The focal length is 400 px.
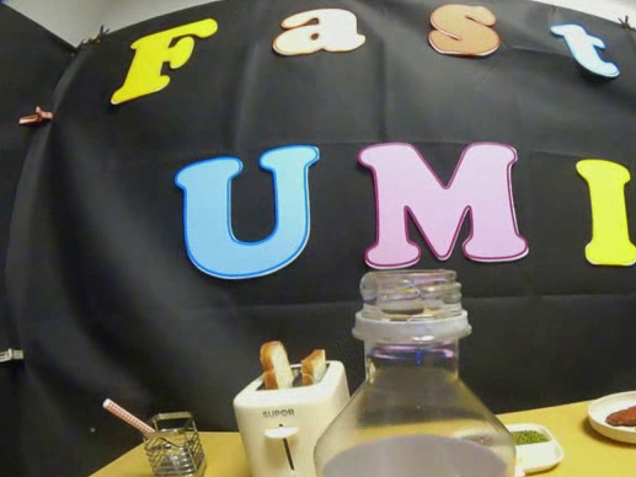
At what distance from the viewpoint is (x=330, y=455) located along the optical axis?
9.4 cm

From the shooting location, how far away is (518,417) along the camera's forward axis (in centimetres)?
55.6

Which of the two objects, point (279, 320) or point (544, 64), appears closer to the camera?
point (279, 320)

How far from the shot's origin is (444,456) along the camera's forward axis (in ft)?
0.263

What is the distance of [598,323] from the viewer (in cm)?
70.4

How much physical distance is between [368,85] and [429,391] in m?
0.876

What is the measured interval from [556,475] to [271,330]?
559 millimetres

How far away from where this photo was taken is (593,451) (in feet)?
1.208

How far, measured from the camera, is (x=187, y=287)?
0.767 metres

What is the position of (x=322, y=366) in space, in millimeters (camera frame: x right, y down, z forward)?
(2, 188, 497)

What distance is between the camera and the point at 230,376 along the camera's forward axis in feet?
2.373

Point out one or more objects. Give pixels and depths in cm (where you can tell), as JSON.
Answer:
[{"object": "small dish", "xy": [536, 446], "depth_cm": 40.1}, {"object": "small wire holder", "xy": [175, 446]}, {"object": "white toaster", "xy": [288, 432], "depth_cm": 36.4}]

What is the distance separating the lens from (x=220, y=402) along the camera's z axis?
714 millimetres

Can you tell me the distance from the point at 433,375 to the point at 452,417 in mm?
14

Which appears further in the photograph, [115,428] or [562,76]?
[562,76]

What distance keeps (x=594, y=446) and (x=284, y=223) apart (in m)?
0.687

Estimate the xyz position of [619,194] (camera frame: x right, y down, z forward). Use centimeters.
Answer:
(69.4, -16.8, 77.1)
